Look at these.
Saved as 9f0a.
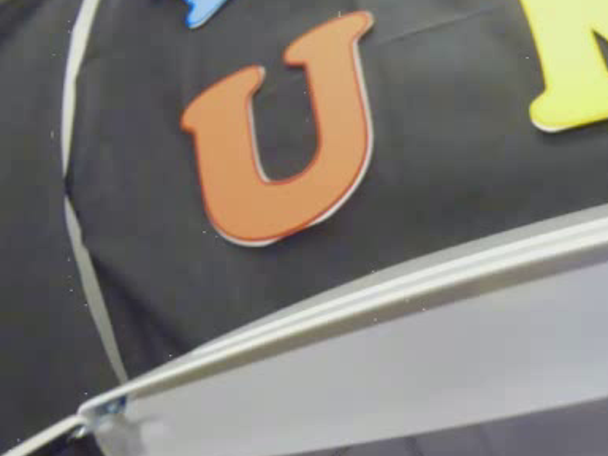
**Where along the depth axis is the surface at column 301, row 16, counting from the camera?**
63.2 cm from the camera.

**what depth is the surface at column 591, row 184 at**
Roughly 42.8 cm.

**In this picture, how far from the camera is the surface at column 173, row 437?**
Approximately 12.9 cm.

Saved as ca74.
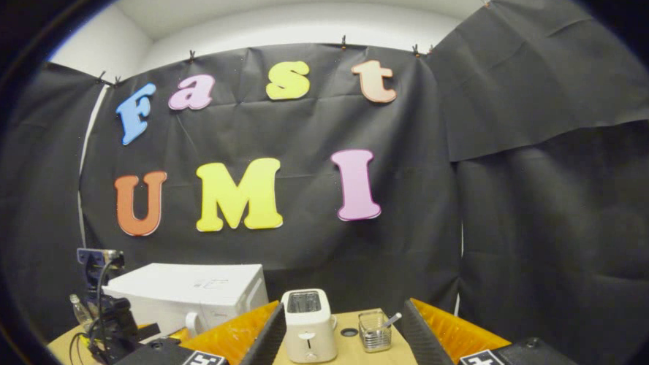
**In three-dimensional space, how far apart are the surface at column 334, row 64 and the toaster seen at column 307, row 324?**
approx 116.8 cm

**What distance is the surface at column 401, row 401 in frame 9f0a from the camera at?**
Depth: 8.7 cm.

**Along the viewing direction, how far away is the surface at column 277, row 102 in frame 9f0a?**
Approximately 63.1 cm.

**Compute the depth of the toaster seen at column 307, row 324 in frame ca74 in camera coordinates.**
About 41.1 cm.

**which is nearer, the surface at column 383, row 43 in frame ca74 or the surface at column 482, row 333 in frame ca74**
Closer: the surface at column 482, row 333 in frame ca74

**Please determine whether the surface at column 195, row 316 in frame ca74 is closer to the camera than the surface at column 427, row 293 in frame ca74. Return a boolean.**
true

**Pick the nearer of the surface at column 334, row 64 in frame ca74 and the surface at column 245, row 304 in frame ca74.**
The surface at column 245, row 304 in frame ca74 is in front.

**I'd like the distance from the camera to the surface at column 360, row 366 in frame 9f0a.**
9.1 cm from the camera.

